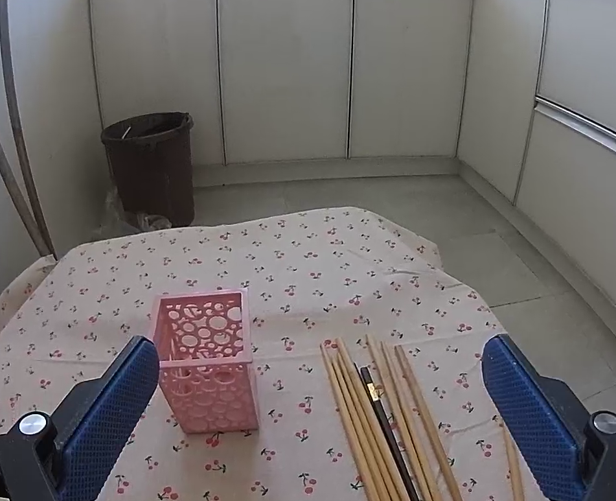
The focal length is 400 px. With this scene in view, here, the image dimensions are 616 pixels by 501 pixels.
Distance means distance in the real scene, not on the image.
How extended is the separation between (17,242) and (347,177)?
1050 mm

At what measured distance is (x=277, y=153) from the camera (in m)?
1.278

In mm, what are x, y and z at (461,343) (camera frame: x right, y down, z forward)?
(164, 101, 399)

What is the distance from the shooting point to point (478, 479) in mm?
266

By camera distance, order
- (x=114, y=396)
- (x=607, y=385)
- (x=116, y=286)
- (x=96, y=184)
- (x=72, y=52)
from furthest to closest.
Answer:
(x=96, y=184) → (x=72, y=52) → (x=607, y=385) → (x=116, y=286) → (x=114, y=396)

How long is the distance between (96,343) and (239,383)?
217 mm

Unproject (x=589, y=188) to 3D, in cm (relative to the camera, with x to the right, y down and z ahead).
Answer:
(63.0, -13.2, 72.6)

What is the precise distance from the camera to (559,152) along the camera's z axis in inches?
31.93

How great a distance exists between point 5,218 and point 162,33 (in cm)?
71.4

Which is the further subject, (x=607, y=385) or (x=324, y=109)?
(x=324, y=109)

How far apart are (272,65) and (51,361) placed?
1.024 m

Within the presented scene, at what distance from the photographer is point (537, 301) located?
829mm

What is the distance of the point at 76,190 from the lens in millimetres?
950

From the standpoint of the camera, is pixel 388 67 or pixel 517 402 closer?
pixel 517 402

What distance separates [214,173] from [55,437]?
1286 mm

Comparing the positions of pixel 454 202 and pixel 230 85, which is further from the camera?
pixel 454 202

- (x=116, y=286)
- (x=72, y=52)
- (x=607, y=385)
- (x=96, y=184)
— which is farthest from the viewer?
(x=96, y=184)

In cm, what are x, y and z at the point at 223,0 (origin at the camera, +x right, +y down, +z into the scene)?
(-25.2, -71.9, 97.7)

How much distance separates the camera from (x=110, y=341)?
396mm

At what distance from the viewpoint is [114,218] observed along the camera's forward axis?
982mm

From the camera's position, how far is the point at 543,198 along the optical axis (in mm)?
905

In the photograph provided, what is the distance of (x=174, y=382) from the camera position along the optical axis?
27.1cm

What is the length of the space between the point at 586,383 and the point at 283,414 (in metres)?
0.645
